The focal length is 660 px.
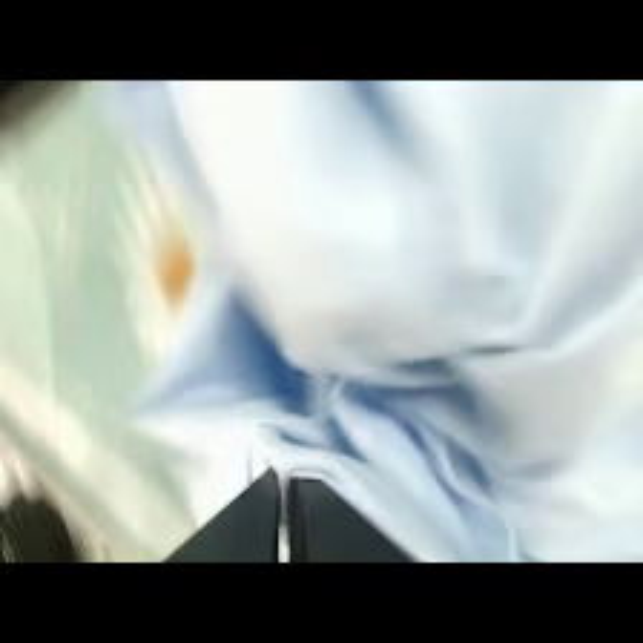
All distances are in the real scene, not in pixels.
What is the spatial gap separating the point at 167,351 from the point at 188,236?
80mm

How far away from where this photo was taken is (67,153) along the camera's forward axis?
494mm

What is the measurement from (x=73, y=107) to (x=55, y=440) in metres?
0.28

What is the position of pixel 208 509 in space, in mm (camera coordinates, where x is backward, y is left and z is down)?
(-433, 47, 100)

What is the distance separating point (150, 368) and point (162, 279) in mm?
65

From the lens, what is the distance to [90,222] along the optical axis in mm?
495

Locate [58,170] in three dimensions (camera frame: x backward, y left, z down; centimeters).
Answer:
(-50.7, 17.0, -14.4)

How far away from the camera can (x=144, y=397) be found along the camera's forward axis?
0.47m

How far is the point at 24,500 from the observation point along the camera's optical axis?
588 millimetres

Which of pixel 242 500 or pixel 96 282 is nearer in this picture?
pixel 242 500

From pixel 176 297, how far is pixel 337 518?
11.86 inches

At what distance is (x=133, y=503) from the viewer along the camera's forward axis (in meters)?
0.50

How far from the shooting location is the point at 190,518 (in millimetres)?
447

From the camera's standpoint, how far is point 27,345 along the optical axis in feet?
1.97

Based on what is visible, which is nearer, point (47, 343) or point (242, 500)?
point (242, 500)

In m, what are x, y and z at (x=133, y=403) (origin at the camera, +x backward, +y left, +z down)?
(-0.484, 0.107, 0.034)

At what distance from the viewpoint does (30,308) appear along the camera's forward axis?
0.58 m

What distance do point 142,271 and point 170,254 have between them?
0.04 meters

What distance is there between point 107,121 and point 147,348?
16.0cm

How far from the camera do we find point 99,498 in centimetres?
53.4
